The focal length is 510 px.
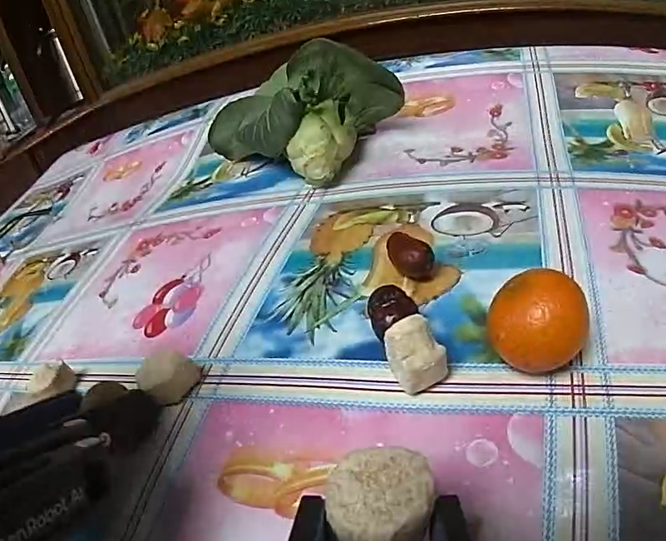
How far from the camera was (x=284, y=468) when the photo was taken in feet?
0.511

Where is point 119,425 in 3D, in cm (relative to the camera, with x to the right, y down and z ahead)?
(-7.9, 5.2, 16.9)

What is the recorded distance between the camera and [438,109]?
355 millimetres

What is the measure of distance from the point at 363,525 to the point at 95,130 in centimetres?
152.0

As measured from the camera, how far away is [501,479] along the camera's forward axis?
0.132 metres

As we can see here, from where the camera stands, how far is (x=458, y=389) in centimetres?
16.3

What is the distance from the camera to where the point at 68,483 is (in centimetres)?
10.3

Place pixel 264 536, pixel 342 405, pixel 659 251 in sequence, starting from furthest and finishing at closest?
1. pixel 659 251
2. pixel 342 405
3. pixel 264 536

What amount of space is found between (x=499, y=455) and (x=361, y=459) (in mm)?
54

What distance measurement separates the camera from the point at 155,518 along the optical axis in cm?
15.1

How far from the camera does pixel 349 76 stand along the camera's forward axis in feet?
1.036

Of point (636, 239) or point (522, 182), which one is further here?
point (522, 182)

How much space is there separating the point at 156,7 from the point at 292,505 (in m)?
1.393

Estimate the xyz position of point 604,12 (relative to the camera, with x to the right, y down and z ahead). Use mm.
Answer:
(530, -572, 859)

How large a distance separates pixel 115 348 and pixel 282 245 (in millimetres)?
100

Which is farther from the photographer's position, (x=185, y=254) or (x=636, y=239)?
(x=185, y=254)

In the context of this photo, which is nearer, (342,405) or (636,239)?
(342,405)

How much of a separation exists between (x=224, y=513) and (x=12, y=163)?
5.103 feet

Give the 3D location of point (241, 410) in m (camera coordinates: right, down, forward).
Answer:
(-0.034, 0.050, 0.181)

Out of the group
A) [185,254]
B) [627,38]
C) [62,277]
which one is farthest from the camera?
[627,38]

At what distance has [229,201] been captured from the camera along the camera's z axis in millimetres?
338

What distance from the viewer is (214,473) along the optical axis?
0.161m

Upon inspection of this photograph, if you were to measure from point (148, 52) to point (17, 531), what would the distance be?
4.659 feet
